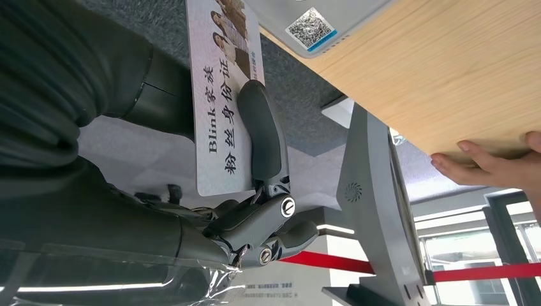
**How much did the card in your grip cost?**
Can't tell from the photo

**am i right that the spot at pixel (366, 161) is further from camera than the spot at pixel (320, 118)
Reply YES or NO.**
NO

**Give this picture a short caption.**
Robotic hand holding a printed card

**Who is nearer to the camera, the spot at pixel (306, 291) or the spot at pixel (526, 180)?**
The spot at pixel (526, 180)

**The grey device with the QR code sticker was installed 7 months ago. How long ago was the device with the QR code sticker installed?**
It was installed 7 months ago.

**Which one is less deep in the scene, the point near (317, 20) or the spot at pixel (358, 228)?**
The point near (317, 20)

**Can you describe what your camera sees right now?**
A dark robotic hand is holding a thin pale card printed with text and a picture of people, next to a light wooden surface. A grey device with a QR code sticker and another grey device with a round grille are nearby, and a person's hand rests on the wood. A red band, windows and a grey floor are visible in the background.

